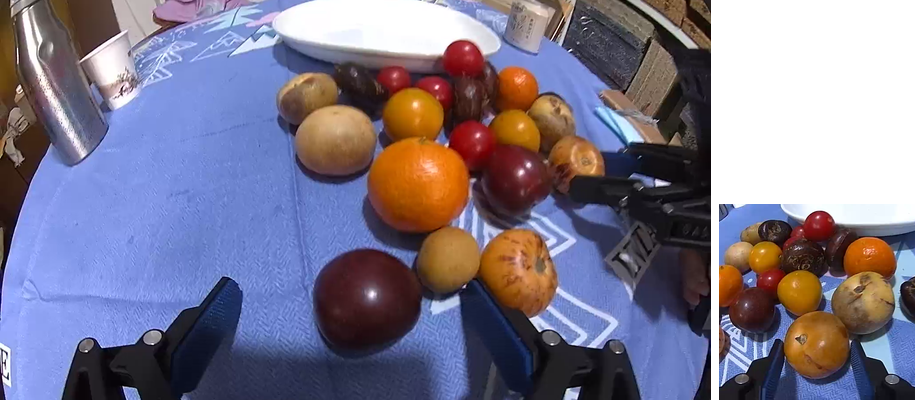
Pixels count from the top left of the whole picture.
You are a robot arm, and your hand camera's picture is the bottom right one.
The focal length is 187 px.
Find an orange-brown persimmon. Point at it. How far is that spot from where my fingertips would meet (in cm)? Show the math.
Where the fingertips would meet: pixel (819, 348), depth ~ 12.9 cm
Orange-brown persimmon: pixel (817, 343), depth ~ 10.4 cm
Ahead = object depth - fingertip depth = 10.4 - 12.9 = -2.5 cm
Right of the fingertips ~ -0.2 cm
Down from the fingertips ~ -1.0 cm
Distance = sqrt(ahead**2 + right**2 + down**2) = sqrt((-2.5)**2 + (-0.2)**2 + (-1.0)**2) = 2.7 cm
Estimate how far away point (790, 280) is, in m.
0.147
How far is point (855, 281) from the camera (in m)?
0.131
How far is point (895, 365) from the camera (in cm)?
11.9
